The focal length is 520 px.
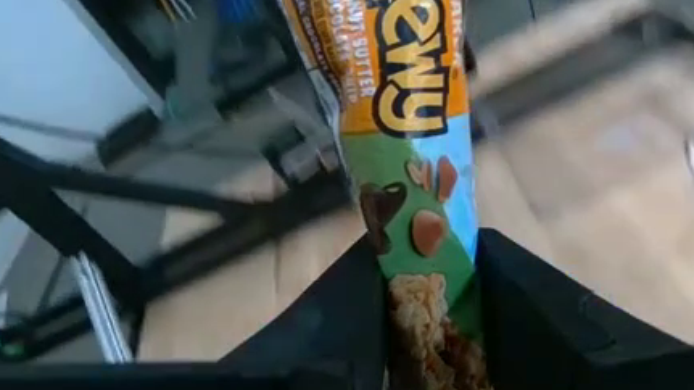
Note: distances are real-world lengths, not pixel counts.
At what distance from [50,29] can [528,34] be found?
10.755ft

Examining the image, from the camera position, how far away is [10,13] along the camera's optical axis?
2.999 m

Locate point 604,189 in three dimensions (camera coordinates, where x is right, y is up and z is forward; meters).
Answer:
(0.248, 0.005, 0.485)

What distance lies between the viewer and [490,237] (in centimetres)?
9.7

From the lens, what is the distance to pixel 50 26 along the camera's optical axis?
3.166m

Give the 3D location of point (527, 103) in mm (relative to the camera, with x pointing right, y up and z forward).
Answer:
(220, 111, 615)

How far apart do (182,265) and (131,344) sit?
110 millimetres

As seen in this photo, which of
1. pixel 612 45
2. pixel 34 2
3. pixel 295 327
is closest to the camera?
pixel 295 327

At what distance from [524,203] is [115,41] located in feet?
11.631

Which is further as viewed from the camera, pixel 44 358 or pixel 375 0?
pixel 44 358

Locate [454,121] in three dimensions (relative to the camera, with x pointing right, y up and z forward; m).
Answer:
(0.017, 0.012, 0.081)

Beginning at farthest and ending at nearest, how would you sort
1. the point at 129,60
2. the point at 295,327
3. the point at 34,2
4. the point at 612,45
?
the point at 129,60 → the point at 34,2 → the point at 612,45 → the point at 295,327

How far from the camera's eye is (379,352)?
0.272 ft

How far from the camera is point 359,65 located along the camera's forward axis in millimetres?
78

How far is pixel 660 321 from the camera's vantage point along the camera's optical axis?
38.0cm

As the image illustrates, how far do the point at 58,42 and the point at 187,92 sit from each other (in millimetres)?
2703

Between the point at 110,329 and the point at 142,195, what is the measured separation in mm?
159

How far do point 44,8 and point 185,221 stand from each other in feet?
9.967

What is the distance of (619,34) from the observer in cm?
62.0

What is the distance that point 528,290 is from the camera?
0.074m

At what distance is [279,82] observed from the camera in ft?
3.082

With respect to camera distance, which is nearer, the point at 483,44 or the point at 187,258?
the point at 187,258

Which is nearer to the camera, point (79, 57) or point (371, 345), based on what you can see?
point (371, 345)
